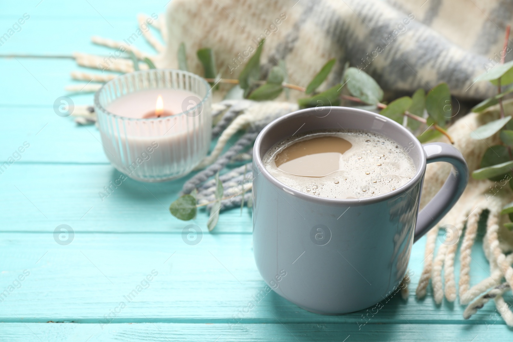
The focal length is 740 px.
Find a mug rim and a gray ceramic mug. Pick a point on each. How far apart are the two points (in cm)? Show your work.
Mug rim: at (339, 201), depth ≈ 35.9 cm
Gray ceramic mug: at (343, 228), depth ≈ 36.7 cm
Gap across the image ≈ 1.4 cm
Depth gap = 36.7 - 35.9 = 0.8 cm
Distance = sqrt(gap across the image^2 + depth gap^2) = sqrt(1.4^2 + 0.8^2) = 1.6 cm
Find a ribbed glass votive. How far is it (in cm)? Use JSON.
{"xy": [159, 133], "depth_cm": 49.6}
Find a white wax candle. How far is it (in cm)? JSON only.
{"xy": [156, 133], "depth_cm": 49.7}
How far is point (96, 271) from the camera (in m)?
0.446
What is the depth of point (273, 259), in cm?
39.7
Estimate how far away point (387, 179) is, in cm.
39.5
